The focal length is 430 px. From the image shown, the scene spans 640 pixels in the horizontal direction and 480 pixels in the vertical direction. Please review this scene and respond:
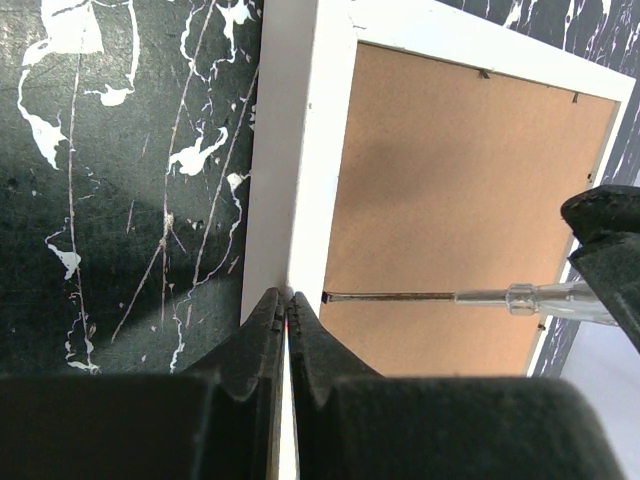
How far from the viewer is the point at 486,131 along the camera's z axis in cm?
21.8

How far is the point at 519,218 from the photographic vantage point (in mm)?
281

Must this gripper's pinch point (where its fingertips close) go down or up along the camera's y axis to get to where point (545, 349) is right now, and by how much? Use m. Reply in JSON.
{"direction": "down", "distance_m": 0.119}

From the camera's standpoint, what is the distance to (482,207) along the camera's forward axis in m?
0.243

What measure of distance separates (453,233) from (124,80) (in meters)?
0.175

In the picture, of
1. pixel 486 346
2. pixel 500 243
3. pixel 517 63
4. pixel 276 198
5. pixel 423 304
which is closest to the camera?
pixel 276 198

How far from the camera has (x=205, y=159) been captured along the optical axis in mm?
136

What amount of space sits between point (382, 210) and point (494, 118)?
84 mm

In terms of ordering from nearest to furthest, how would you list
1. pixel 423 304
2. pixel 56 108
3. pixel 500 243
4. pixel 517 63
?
1. pixel 56 108
2. pixel 517 63
3. pixel 423 304
4. pixel 500 243

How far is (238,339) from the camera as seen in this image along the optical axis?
9.6 cm

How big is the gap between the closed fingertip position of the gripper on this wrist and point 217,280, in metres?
0.027

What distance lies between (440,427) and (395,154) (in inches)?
6.05

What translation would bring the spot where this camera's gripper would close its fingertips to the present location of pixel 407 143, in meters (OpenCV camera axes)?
(0.047, -0.058, 0.030)

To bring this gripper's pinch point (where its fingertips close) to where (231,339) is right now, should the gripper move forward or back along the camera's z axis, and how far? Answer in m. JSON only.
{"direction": "back", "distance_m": 0.053}

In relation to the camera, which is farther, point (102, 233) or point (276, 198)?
point (276, 198)

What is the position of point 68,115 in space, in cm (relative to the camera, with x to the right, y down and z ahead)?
(-6.3, -3.1, 10.5)

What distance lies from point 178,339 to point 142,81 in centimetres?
8.7

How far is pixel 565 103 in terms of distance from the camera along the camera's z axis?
0.277m

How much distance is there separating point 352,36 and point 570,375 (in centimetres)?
78.3

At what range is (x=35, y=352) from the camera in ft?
0.383

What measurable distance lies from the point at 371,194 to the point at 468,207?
0.269 ft

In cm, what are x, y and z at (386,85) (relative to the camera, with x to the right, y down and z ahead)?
(2.4, -5.6, 15.7)

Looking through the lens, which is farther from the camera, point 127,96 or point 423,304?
point 423,304

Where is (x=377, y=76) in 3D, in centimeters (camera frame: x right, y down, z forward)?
(2.0, -5.7, 15.3)

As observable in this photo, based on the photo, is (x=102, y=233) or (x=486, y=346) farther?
(x=486, y=346)

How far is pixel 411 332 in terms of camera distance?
238 millimetres

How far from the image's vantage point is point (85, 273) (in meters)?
0.120
